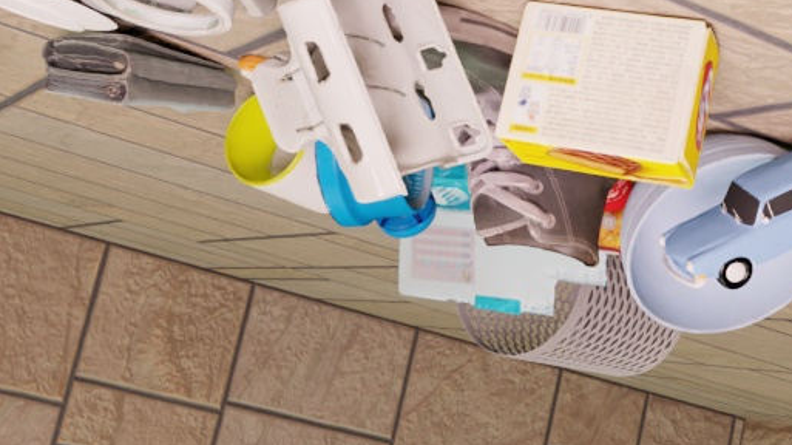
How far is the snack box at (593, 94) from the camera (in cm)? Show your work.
Opposite edges: (509, 73), (709, 106)
Actual span ~ 11.4 cm
Apparent span = sqrt((709 - 509)**2 + (106 - 73)**2) = 203 px
Focal length ~ 1420 px
Distance from the camera = focal length * actual span / apparent span = 1420 * 11.4 / 203 = 79.7 cm
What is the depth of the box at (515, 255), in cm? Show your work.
Opposite edges: (397, 257), (603, 257)
Actual span ~ 18.7 cm
Apparent span = 603 - 397 = 206 px
Distance from the camera = focal length * actual span / apparent span = 1420 * 18.7 / 206 = 128.9 cm
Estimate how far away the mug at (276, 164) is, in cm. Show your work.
Opposite edges: (226, 127), (327, 210)
Actual span ~ 11.1 cm
Apparent span = sqrt((327 - 226)**2 + (210 - 127)**2) = 131 px
Distance from the camera = focal length * actual span / apparent span = 1420 * 11.1 / 131 = 120.3 cm
